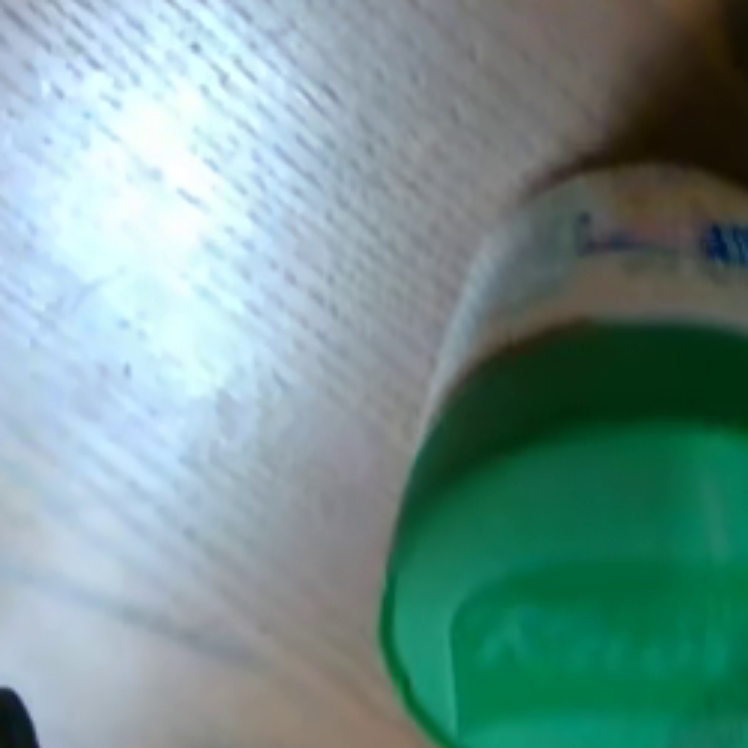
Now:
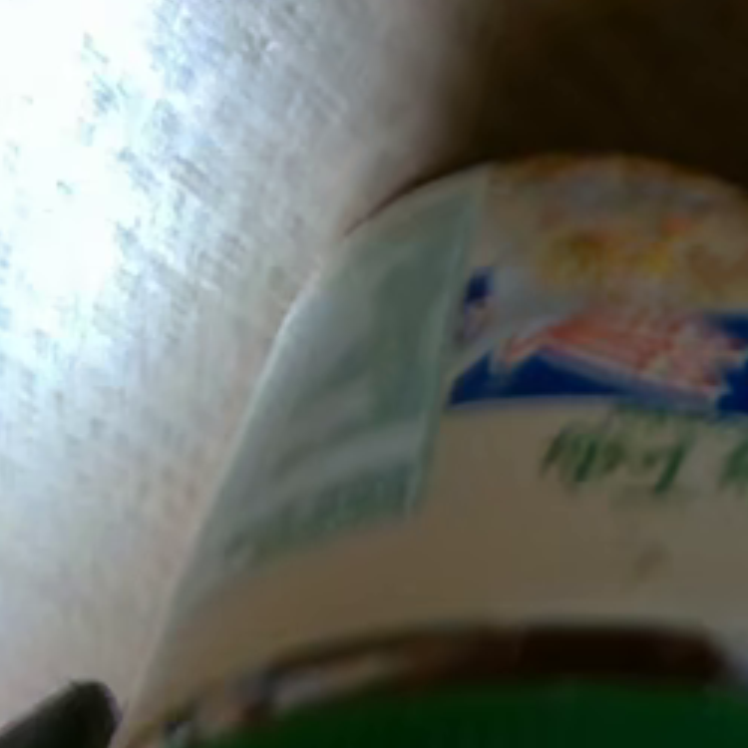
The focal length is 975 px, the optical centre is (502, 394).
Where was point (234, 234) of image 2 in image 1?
[443, 226]
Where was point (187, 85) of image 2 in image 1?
[422, 141]
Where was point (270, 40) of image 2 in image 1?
[469, 115]
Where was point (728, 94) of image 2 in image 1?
[718, 130]
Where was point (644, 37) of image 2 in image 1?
[670, 102]
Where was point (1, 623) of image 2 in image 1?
[269, 507]
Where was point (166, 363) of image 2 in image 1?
[396, 310]
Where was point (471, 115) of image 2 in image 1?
[577, 149]
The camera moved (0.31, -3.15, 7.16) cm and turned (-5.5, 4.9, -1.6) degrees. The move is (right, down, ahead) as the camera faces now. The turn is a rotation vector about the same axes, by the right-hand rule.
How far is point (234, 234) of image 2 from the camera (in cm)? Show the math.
In image 1: (443, 226)
Lens distortion: small
Corrected for the turn = (443, 226) rotated by (5.5, -4.9, 1.6) degrees = (363, 123)
Shift in x = 363 - 234 = 129 px
Pixels from centre = 363 - 502 = -139 px
Depth = (focal length × move right - pixels from centre × move ahead) / shift = (975 × 0.31 - (-139) × 7.16) / 129 = (302.25 - (-995.24)) / 129 = 1297.49 / 129 = 10.1 cm
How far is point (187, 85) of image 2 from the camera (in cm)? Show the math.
In image 1: (422, 141)
Lens distortion: small
Corrected for the turn = (422, 141) rotated by (5.5, -4.9, 1.6) degrees = (342, 31)
Shift in x = 342 - 187 = 155 px
Pixels from centre = 342 - 502 = -160 px
Depth = (focal length × move right - pixels from centre × move ahead) / shift = (975 × 0.31 - (-160) × 7.16) / 155 = (302.25 - (-1145.6)) / 155 = 1447.85 / 155 = 9.3 cm
